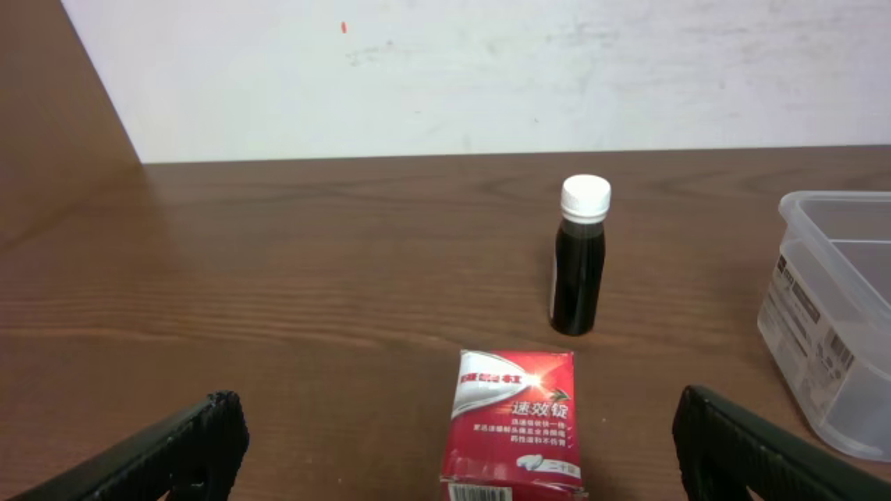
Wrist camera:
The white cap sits 211 mm from the gripper's fingertips.
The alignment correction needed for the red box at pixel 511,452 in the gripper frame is 28 mm to the right and 93 mm down.
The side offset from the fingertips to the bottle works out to 85 mm to the right.
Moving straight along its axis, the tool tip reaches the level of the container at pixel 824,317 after 123 mm.
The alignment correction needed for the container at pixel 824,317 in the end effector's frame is 196 mm to the right and 61 mm down.
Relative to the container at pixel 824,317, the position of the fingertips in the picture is lower.
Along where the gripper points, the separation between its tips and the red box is 67 mm.
